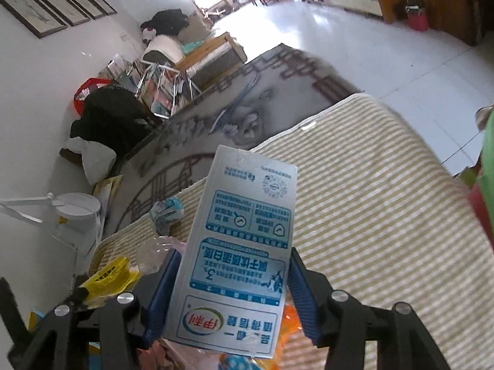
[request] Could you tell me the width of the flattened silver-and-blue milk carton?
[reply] 51 millimeters
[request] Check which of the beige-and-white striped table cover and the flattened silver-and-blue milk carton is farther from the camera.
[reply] the beige-and-white striped table cover
